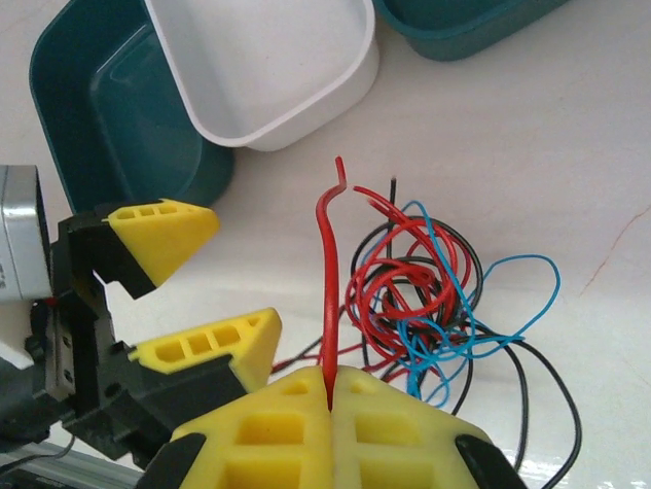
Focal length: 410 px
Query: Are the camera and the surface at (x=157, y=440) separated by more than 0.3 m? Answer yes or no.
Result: No
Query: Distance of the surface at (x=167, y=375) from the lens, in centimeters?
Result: 15 cm
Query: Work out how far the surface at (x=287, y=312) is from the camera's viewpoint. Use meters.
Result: 0.36 m
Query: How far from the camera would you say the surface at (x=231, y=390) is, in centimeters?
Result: 16 cm
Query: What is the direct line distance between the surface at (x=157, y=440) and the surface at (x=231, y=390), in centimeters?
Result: 4 cm
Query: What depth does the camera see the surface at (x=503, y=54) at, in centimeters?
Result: 30 cm
